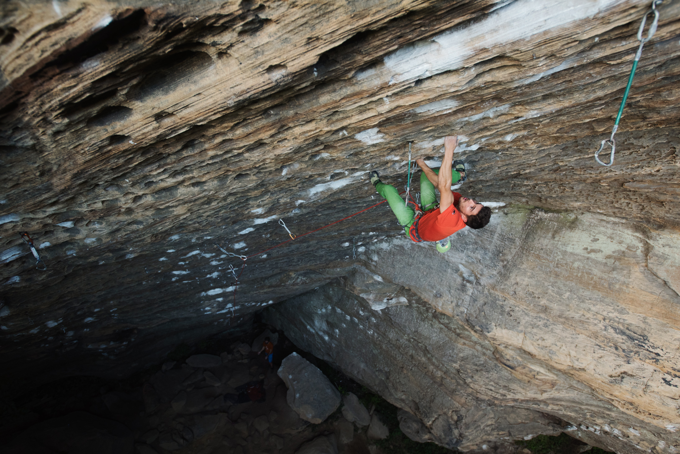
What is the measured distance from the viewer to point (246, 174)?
382cm

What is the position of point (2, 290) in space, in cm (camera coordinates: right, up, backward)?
(-408, -76, -453)

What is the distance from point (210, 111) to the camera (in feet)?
8.60

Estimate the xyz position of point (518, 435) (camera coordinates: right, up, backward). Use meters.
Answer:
(3.34, -3.88, -6.63)

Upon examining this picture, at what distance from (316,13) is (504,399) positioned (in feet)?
20.2

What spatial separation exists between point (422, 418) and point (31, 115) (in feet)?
24.6

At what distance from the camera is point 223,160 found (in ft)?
11.3

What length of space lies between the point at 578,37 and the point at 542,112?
902mm

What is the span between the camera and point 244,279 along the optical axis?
22.8ft

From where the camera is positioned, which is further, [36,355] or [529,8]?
[36,355]

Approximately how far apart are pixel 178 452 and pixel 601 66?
10.1 metres

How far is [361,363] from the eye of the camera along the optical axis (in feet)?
26.5

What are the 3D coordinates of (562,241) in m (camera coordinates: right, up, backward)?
(2.70, -0.17, -4.25)

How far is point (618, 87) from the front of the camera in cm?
245

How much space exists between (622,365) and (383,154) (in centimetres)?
379

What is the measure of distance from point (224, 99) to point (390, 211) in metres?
3.26

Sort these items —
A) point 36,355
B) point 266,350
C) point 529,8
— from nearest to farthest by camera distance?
point 529,8 < point 36,355 < point 266,350

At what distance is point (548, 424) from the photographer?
20.8ft

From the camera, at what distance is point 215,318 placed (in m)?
8.98

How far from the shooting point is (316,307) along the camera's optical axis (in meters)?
8.61

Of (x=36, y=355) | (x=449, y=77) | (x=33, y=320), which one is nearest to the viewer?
(x=449, y=77)

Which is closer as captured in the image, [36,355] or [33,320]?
[33,320]

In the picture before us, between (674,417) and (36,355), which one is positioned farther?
(36,355)
